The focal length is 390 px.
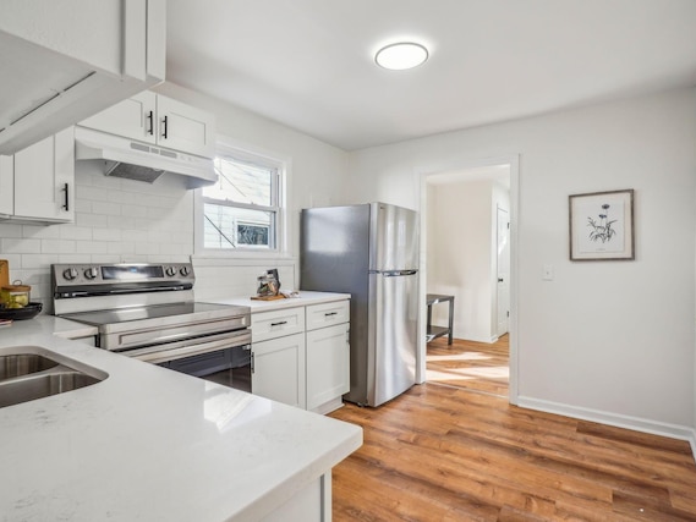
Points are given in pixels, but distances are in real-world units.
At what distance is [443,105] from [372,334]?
187 centimetres

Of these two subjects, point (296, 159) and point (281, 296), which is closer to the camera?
point (281, 296)

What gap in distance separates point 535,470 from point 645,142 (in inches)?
92.4

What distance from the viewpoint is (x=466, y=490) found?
2.04 m

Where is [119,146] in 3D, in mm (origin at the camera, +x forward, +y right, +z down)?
(2048, -1187, -596)

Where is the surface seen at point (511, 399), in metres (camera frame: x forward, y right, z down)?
(3.27, 1.37, 1.15)

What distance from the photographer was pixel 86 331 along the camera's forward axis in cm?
167

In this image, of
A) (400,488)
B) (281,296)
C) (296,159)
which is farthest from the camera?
(296,159)

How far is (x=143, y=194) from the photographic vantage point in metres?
2.51

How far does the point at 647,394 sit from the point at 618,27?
2377mm

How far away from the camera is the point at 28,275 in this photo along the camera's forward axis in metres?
2.02

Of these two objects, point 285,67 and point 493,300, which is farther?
point 493,300

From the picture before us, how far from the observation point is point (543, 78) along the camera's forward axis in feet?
8.38

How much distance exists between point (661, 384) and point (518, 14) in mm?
2592

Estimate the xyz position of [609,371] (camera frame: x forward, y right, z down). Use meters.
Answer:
(2.89, 1.93, 0.81)

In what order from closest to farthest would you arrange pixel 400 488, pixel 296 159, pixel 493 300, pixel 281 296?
pixel 400 488 → pixel 281 296 → pixel 296 159 → pixel 493 300

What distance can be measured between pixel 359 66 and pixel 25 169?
182 cm

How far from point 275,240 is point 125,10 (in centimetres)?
303

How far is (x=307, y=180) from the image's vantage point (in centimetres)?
376

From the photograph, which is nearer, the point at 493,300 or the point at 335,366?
the point at 335,366

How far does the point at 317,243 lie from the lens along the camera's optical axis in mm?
3504

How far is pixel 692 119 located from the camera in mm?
2634

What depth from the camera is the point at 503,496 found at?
198cm
